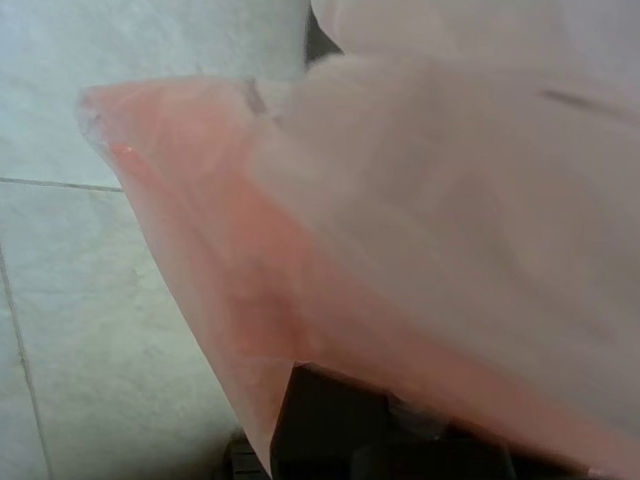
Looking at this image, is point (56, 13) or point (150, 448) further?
point (150, 448)

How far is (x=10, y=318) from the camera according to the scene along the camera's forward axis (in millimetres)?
390

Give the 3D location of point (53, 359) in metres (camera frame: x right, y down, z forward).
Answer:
(-0.235, 0.106, 0.418)

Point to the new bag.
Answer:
(469,234)

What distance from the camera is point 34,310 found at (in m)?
0.389

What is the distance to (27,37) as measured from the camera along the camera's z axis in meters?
0.290

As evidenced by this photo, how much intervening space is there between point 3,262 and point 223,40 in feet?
0.781

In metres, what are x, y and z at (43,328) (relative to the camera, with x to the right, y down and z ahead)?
(-0.232, 0.075, 0.400)

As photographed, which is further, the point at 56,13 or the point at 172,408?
the point at 172,408

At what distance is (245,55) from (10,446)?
43.6cm

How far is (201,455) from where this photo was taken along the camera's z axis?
51.3 cm

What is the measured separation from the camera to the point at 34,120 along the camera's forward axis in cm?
31.5

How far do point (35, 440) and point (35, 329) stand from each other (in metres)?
0.142

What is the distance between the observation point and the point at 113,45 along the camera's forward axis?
0.974 feet

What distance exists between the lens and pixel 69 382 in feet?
1.422

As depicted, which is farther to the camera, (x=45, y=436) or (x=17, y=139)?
(x=45, y=436)

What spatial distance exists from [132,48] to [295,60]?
0.340 ft

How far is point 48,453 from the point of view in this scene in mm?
475
